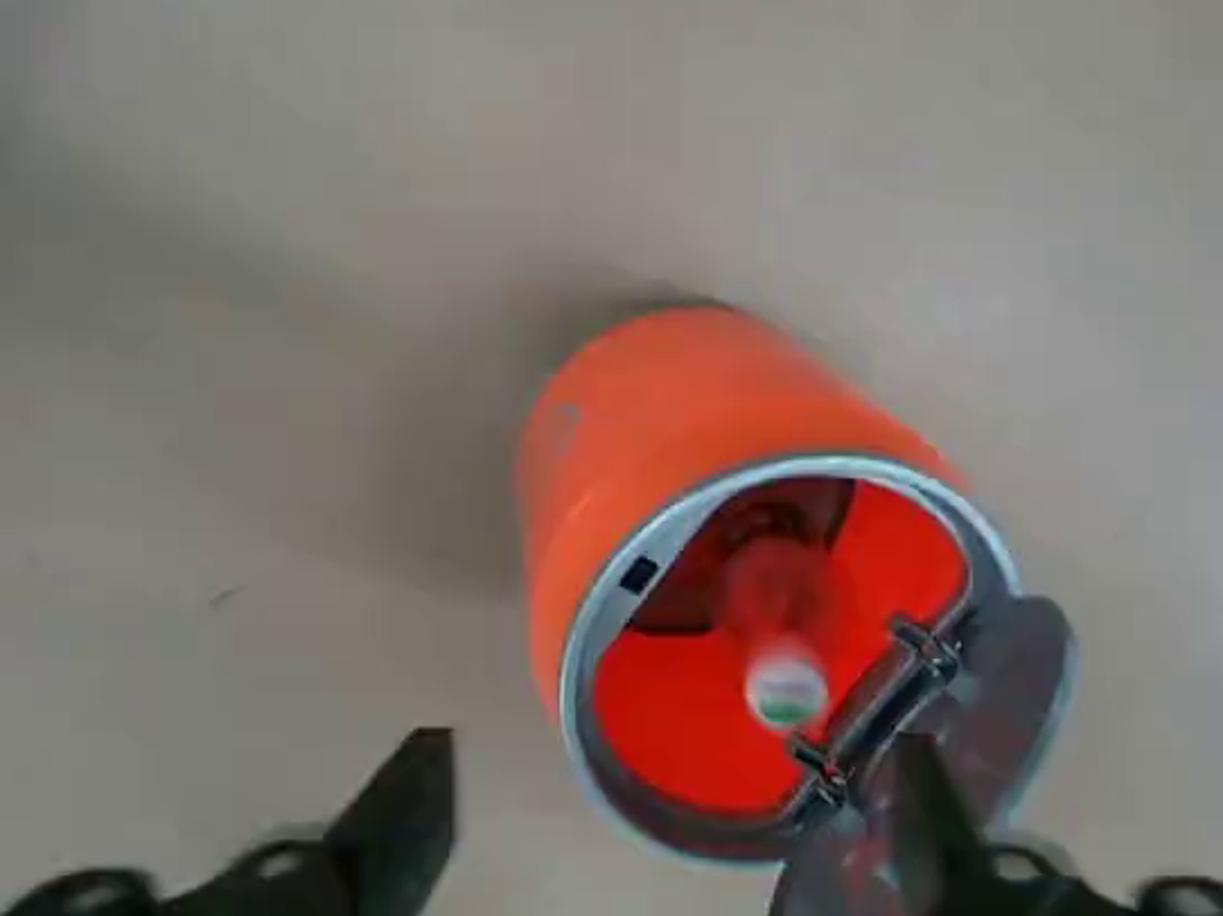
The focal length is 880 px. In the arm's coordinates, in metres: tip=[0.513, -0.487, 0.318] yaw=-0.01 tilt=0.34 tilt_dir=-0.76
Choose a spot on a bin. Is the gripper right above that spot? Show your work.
Bin: at (675, 486)
Where the gripper would land: (592, 474)
Error right in the image ≈ 0.022 m
Error up in the image ≈ 0.006 m
Image right, in the arm's axes = (cos(yaw), sin(yaw)) = (cos(-0.01), sin(-0.01)) = (1.000, -0.010)
Image up, in the arm's axes = (-sin(yaw), cos(yaw)) = (0.010, 1.000)
Move = error right × image right + error up × image up = 0.022 × (1.000, -0.010) + 0.006 × (0.010, 1.000) = (0.022, 0.006) m
New position = tip + move = (0.513, -0.487) + (0.022, 0.006) = (0.535, -0.481) m
Distance to move = √(0.022² + 0.006²) = 0.023 m
Lined up (within 0.02 m)? 0.023 ≥ 0.02, so no
